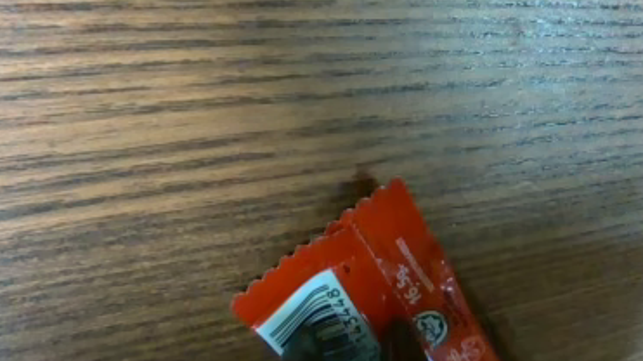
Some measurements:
Query: Looking at this photo, what's the depth of point 529,98?
Result: 99 mm
Query: Give me the direct distance from point 529,98 to point 56,247.
Result: 80 mm
Query: Q: distance between point 170,294 and point 116,146?
Result: 24 mm
Query: Tell me the distance from the viewpoint to point 116,146.
Result: 77 mm
Query: Which is the more faraway one, point 428,209 or point 56,247?
Result: point 428,209
Query: What is the depth value of point 314,287?
Result: 91 mm
Query: Now find how far point 493,94 is from point 314,287.
Result: 45 mm
Query: Give me the depth of point 170,294.
Result: 87 mm
